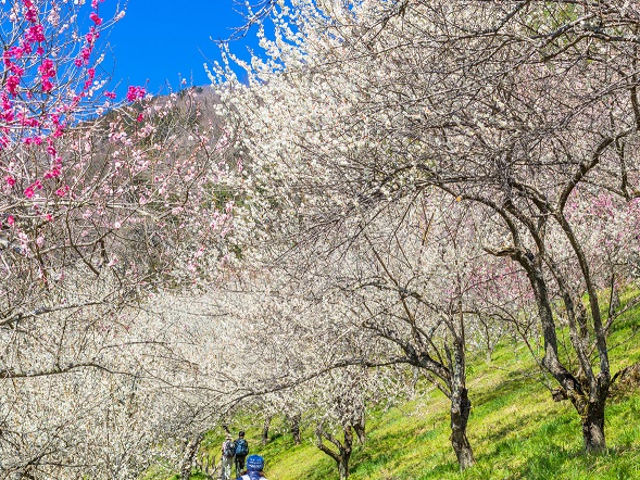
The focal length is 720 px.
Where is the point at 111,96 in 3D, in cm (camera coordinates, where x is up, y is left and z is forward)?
(123, 179, 627)

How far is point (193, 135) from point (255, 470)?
14.6 ft

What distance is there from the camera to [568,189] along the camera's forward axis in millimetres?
7475

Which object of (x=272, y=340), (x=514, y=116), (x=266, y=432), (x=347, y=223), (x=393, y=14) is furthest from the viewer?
(x=266, y=432)

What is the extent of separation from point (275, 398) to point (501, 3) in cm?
1422

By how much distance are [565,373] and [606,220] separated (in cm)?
975

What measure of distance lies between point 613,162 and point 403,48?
19.1 ft

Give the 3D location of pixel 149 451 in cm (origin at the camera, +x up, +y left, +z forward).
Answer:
(-426, 344, 1428)

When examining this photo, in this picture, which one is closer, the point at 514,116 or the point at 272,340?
the point at 514,116

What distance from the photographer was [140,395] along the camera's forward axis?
15.5 meters

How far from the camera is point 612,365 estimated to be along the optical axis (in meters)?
16.4

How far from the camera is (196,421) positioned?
13274 millimetres

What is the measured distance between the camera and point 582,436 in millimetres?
9621

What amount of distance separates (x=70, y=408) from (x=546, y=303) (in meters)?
9.26

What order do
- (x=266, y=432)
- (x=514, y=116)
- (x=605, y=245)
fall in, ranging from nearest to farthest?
(x=514, y=116)
(x=605, y=245)
(x=266, y=432)

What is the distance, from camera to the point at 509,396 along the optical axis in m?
17.9

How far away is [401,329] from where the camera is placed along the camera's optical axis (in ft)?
47.1

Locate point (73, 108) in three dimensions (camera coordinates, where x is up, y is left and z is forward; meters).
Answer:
(0.99, 1.85, 5.48)

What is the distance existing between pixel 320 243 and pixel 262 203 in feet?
15.9

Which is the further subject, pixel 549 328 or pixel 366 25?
pixel 549 328

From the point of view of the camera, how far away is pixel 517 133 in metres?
6.69

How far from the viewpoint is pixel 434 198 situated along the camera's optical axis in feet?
37.6

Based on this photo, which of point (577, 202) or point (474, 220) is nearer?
point (474, 220)
